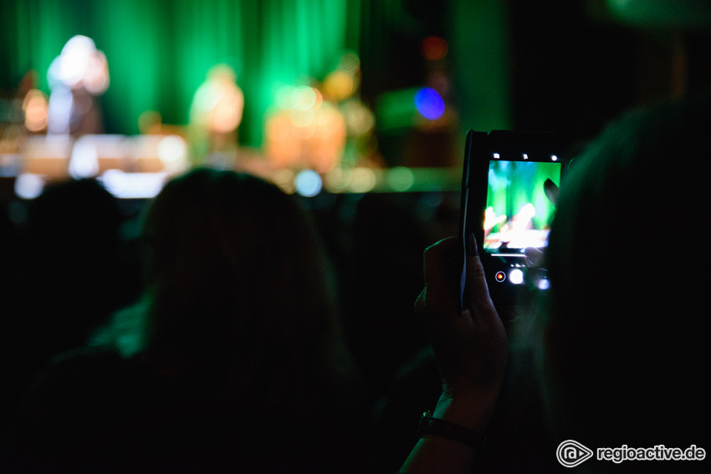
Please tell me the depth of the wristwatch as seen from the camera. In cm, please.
70.6
